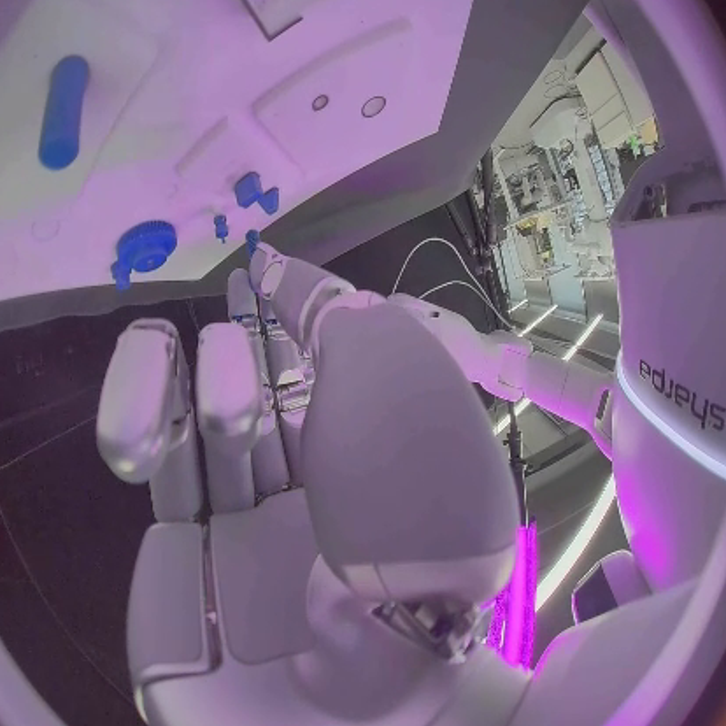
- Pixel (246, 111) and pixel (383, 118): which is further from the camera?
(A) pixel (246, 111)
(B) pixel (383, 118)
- (B) pixel (383, 118)
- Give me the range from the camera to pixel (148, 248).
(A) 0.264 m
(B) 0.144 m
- (B) 0.144 m
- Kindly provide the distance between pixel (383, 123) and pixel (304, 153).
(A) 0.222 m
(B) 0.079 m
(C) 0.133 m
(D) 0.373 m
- (B) 0.079 m
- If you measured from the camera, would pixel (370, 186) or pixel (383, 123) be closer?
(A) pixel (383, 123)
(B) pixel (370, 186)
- (A) pixel (383, 123)
